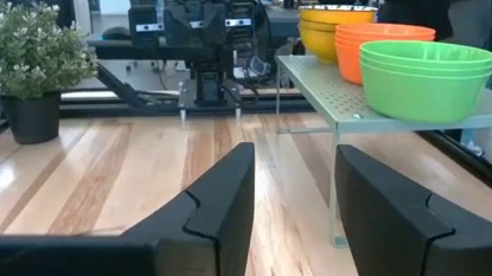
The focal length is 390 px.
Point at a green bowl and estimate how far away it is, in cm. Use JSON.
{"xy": [408, 96], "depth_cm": 34.9}
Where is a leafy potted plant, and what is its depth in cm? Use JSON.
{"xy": [24, 59], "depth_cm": 54.4}
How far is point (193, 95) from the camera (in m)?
0.799
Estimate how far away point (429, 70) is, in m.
0.326
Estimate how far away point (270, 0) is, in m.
1.714
